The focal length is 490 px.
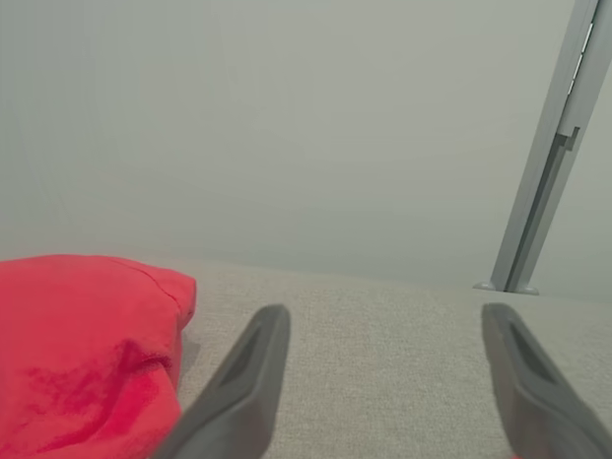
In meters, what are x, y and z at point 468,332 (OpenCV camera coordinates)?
(0.123, 0.079, 0.357)

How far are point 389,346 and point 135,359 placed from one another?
164mm

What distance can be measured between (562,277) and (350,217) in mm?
357

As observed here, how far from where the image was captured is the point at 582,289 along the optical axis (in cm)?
72.6

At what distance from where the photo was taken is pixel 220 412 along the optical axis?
78 mm

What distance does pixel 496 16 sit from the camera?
58.6cm

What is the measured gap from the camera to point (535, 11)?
1.896 feet

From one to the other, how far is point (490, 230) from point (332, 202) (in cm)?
24.0

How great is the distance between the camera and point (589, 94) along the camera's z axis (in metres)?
0.615

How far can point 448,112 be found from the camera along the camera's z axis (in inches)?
25.16

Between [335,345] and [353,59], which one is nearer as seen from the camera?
[335,345]

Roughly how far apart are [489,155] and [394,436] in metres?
0.502

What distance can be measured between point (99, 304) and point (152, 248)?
0.505 metres

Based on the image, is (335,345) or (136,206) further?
(136,206)

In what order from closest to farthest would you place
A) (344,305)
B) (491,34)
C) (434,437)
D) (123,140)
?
(434,437)
(344,305)
(491,34)
(123,140)

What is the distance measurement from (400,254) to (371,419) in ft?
1.578

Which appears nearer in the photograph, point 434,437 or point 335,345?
point 434,437

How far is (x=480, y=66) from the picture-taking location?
0.611m

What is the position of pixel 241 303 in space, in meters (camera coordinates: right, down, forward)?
(-0.047, 0.056, 0.376)

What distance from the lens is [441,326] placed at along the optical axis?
0.363 m

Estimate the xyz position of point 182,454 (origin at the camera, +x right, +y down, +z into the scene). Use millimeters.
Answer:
(-17, 32, 71)

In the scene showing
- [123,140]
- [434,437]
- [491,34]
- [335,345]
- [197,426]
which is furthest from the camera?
[123,140]

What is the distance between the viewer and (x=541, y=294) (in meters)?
0.740
